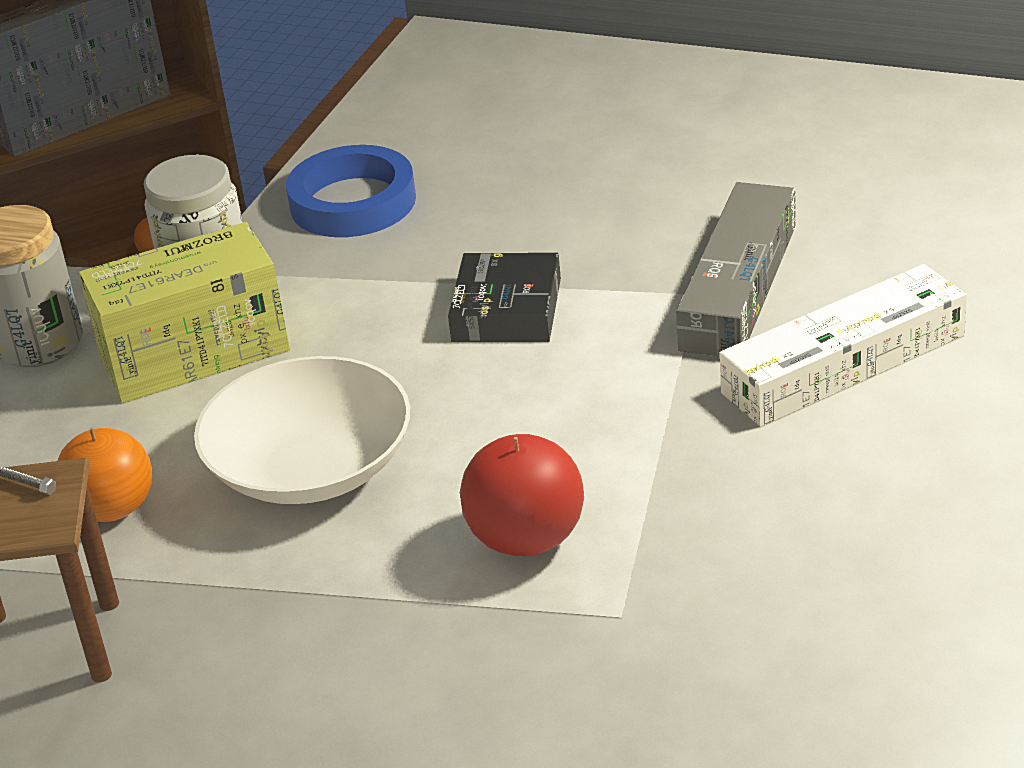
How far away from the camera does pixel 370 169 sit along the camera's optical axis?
1763 millimetres

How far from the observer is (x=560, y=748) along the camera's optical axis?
123.7 cm

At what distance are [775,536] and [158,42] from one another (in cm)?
202.7

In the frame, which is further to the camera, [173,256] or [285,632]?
[173,256]

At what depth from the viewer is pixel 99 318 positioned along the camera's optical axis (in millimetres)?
1505

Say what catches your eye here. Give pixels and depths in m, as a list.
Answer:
- box (842, 344): 1.464 m

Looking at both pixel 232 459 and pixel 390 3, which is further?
pixel 390 3

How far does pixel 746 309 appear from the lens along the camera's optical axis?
151.7 centimetres

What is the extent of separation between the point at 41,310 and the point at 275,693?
0.415 metres

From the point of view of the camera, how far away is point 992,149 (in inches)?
67.70

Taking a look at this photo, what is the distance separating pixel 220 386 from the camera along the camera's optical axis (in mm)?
1552

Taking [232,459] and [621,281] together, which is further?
[621,281]

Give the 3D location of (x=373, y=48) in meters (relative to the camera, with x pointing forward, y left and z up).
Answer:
(3.457, 0.228, 0.552)

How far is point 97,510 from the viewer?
140.8cm

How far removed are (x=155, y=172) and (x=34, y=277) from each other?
0.417 ft

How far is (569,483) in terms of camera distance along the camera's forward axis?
1.340 meters

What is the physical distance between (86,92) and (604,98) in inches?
58.57

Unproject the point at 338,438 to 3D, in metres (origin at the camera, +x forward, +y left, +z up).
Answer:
(1.483, 0.122, -0.038)
